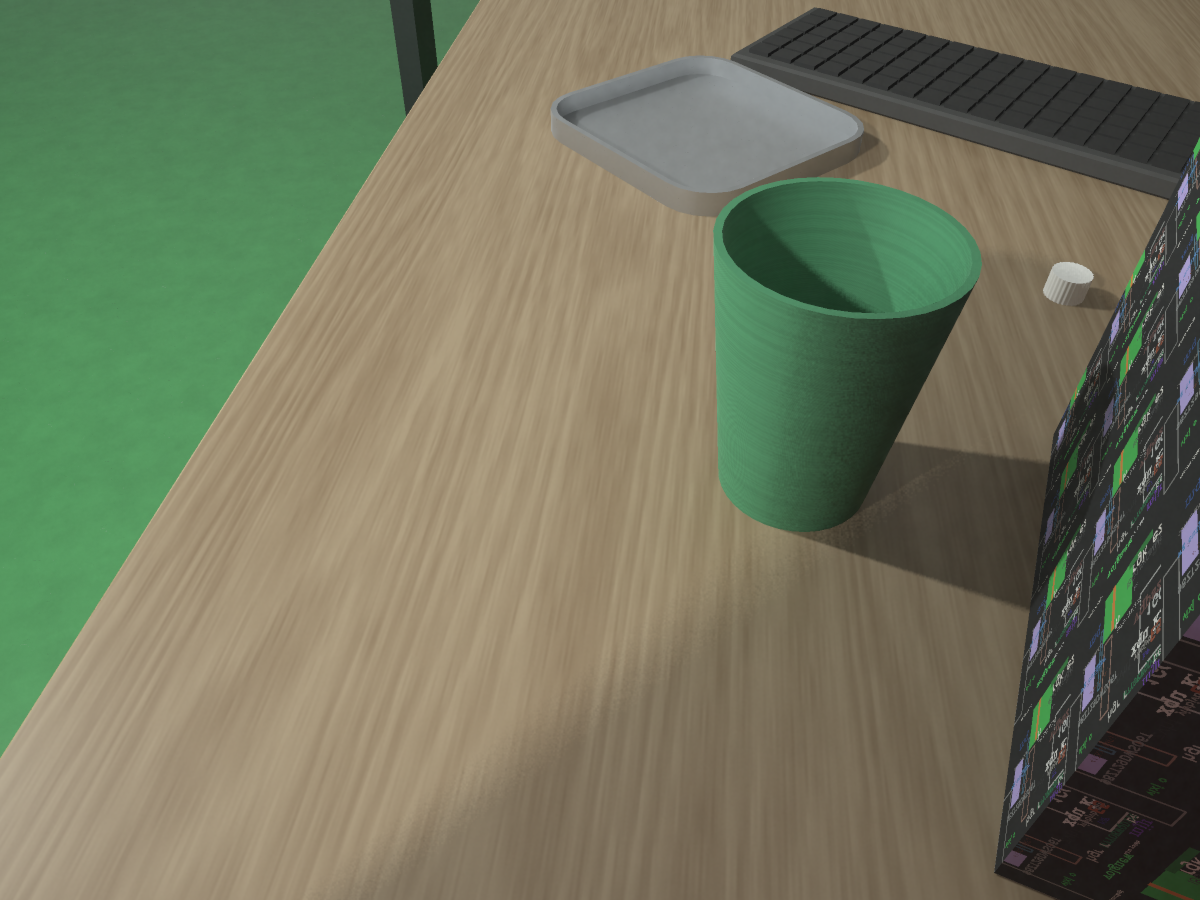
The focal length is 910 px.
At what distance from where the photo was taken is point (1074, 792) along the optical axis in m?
0.229

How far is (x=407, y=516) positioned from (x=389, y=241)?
21.0cm

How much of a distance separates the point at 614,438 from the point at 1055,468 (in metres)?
0.182

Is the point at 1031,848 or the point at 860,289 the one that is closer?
the point at 1031,848

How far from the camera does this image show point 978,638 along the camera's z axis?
327 mm

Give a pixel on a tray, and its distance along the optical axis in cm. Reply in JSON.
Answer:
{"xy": [704, 131], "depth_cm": 61.0}

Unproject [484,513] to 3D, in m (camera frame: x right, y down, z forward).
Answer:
(-0.047, 0.026, 0.367)

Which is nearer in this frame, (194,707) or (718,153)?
(194,707)

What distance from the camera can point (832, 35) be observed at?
2.305 ft

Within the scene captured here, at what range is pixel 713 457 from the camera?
1.286 ft

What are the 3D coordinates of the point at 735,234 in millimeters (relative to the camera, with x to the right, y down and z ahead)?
(49, -78, 328)

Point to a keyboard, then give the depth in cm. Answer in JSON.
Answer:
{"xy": [986, 98], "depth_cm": 61.9}

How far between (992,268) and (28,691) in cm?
122.9

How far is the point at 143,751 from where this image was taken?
293mm

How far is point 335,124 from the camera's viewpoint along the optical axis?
234.7cm

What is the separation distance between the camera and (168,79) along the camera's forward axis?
99.82 inches

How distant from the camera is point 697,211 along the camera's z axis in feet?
1.755

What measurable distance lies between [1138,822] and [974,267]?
0.546 feet

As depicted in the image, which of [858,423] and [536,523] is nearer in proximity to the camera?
[858,423]
